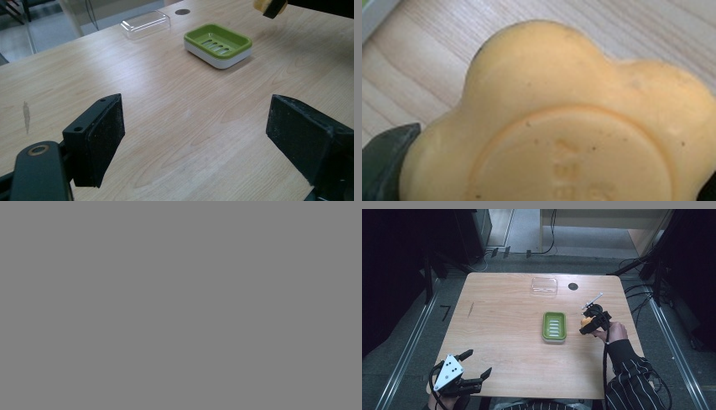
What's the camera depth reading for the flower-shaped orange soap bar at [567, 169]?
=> 0.062 m
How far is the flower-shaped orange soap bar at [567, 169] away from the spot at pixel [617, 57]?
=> 0.113 m
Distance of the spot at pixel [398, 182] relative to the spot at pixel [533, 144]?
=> 0.033 m
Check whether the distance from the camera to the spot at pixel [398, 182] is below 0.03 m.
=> No
